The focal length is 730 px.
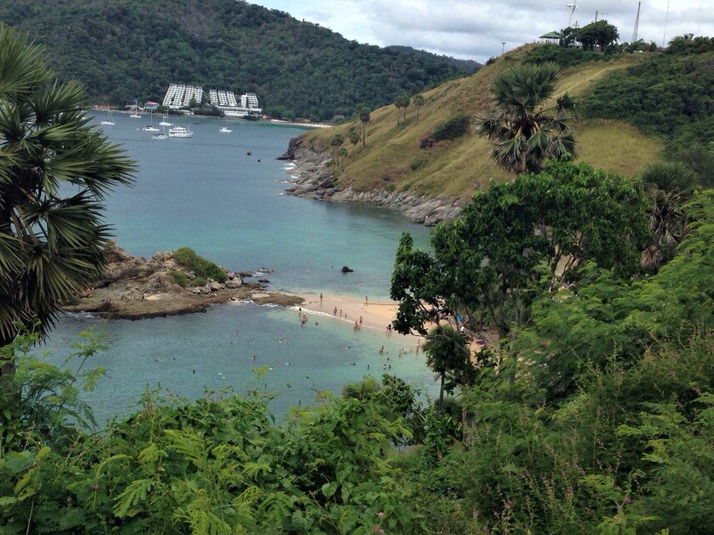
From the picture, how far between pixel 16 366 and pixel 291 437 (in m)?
2.51

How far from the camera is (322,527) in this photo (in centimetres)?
558

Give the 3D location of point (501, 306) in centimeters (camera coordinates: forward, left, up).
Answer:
(2280, -442, -119)

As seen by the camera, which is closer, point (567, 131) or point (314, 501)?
point (314, 501)

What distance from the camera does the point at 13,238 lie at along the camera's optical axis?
11.5m

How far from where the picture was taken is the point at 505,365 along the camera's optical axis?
11.7m

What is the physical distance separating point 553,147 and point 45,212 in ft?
80.1

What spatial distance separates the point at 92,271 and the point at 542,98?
25.2 m

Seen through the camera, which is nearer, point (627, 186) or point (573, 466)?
point (573, 466)

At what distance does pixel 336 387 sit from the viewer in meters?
31.8

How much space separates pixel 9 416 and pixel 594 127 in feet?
265

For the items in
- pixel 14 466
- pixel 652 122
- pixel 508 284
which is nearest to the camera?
pixel 14 466

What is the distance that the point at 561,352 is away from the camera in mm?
10646

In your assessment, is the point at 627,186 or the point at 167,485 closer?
the point at 167,485

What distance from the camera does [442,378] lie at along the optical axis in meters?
22.0

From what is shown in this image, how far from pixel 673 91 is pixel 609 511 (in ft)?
275

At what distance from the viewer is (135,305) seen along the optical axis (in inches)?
1679

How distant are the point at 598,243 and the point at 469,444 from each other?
48.7ft

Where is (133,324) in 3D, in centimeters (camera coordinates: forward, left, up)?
(3989, 1233, -316)

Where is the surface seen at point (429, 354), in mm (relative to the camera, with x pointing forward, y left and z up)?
(22845, -2239, -2711)

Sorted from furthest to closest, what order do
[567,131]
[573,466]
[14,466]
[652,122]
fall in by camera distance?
[652,122] > [567,131] > [573,466] > [14,466]

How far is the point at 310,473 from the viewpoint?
6116 mm

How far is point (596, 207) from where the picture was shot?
23.4 m
